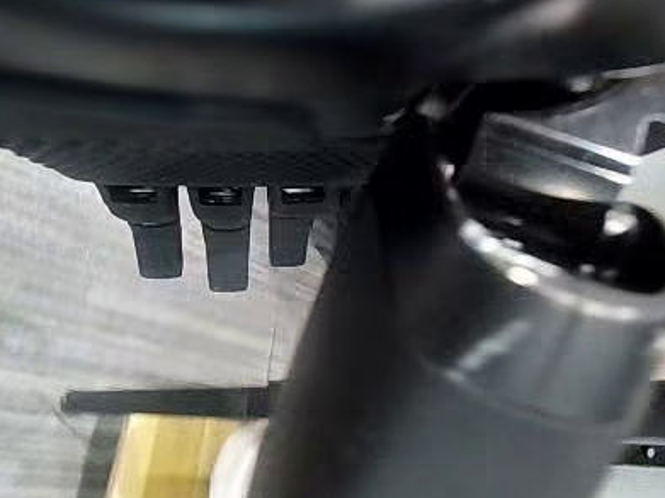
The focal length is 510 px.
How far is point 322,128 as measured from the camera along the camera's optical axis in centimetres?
6.6

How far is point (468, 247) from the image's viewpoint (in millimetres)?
55

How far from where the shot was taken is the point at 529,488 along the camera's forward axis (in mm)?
63

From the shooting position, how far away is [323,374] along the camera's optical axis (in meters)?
0.07

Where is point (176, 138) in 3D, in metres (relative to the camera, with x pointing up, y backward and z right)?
(0.015, -0.068, -0.021)

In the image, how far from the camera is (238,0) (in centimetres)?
4.7

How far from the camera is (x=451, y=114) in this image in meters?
0.07

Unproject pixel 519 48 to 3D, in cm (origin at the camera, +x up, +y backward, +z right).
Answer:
(2.1, -5.5, 1.9)

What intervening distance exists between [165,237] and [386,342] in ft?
0.35

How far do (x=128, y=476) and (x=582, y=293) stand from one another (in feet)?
1.94

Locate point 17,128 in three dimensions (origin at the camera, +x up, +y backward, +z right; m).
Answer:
(0.015, -0.063, -0.040)

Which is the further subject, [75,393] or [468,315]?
[75,393]

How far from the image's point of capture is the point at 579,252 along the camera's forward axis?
0.211ft

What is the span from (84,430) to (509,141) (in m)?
0.67

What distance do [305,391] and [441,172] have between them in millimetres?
37

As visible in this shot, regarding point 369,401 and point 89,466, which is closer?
point 369,401

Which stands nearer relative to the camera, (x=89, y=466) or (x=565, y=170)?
(x=565, y=170)

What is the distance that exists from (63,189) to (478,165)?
2.215 feet

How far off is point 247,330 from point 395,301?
773 millimetres

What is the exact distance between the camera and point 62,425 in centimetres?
59.0

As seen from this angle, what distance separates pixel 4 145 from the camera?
0.07m
